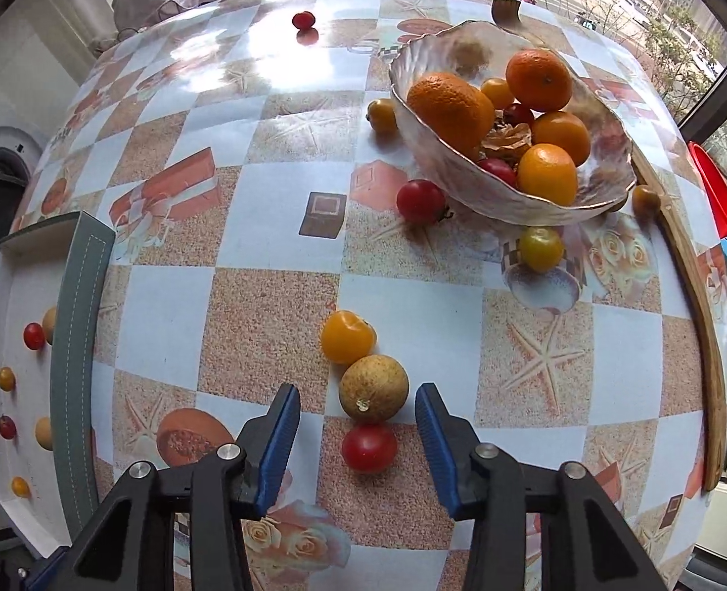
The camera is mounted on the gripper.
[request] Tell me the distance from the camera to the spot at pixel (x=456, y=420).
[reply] 8.9 centimeters
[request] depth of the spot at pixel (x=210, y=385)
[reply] 13.1 centimeters
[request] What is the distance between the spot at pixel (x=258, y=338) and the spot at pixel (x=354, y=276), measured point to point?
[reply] 5.2 centimeters
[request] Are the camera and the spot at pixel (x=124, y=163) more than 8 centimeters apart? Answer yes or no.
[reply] Yes
